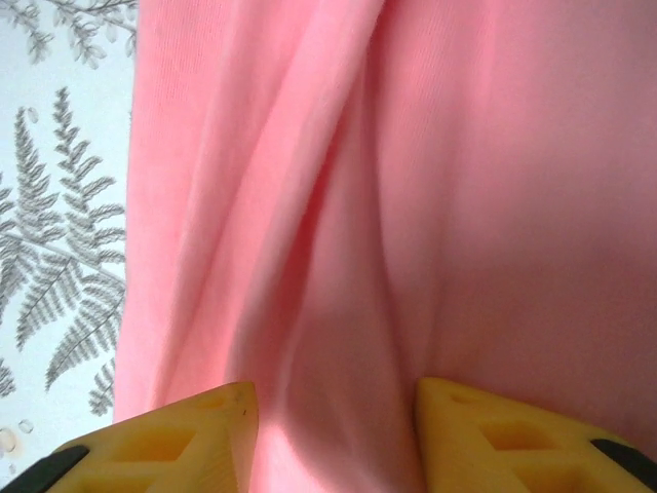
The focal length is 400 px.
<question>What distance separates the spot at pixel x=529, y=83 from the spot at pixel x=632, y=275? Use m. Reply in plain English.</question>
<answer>The direct distance between the spot at pixel x=529, y=83 and the spot at pixel x=632, y=275 works out to 0.043 metres.</answer>
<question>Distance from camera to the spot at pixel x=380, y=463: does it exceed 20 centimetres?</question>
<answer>nope</answer>
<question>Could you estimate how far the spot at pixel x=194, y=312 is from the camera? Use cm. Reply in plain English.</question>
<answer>The camera sees the spot at pixel x=194, y=312 at a depth of 11.4 centimetres.</answer>
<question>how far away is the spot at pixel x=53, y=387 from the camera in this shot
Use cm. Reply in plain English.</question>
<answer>Relative to the camera, the spot at pixel x=53, y=387 sits at a depth of 13.9 centimetres.</answer>
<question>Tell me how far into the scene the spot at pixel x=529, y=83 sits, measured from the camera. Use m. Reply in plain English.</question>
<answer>The z-distance from the camera to the spot at pixel x=529, y=83 is 0.080 metres.</answer>
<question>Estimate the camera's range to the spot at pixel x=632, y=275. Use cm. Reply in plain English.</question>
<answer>The spot at pixel x=632, y=275 sits 7.6 centimetres from the camera.</answer>
